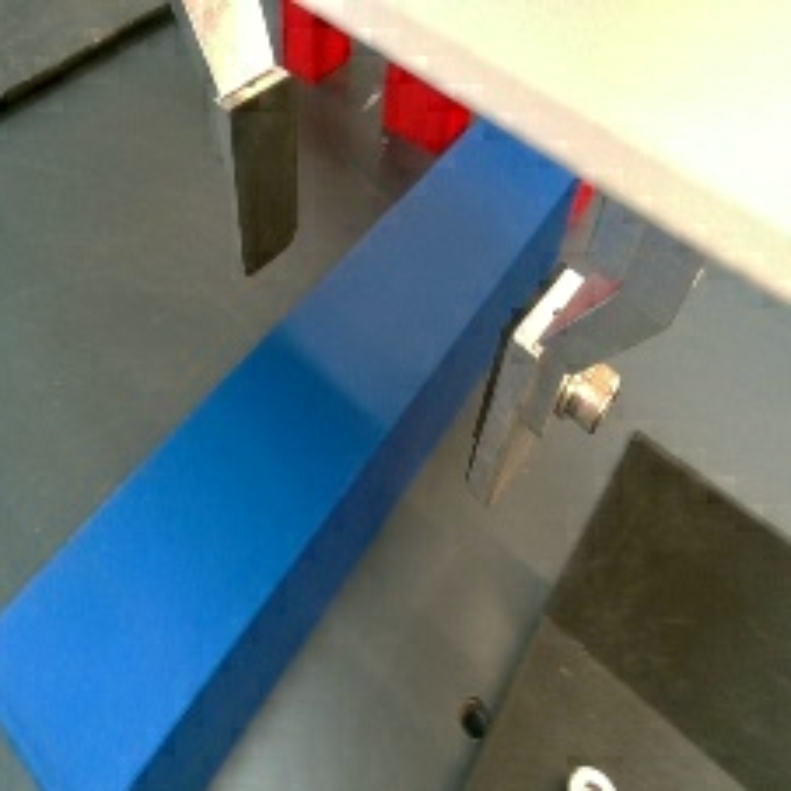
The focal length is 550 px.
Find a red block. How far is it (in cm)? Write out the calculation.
Pixel: (313, 47)
Opposite edges: (286, 33), (339, 66)
Span in pixels = √((339 - 286)² + (66 - 33)²) = 62 px
Actual span ≈ 2.9 cm
Depth = focal length · actual span / span in pixels = 550 · 2.9 / 62 = 25.7 cm
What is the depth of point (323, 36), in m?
0.262
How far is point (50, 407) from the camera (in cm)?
17.2
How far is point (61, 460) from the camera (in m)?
0.163
